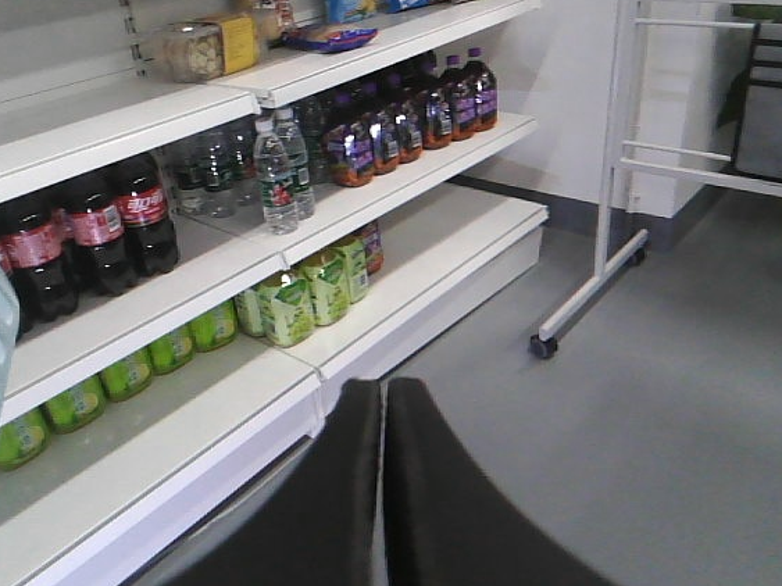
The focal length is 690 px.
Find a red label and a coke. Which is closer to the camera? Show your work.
Red label: at (34, 247), depth ≈ 104.8 cm
Coke: at (152, 243), depth ≈ 118.3 cm
Depths: 104.8 < 118.3
Closer to the camera: red label
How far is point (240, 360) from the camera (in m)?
1.39
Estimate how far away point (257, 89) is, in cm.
113.3
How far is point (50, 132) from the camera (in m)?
1.02
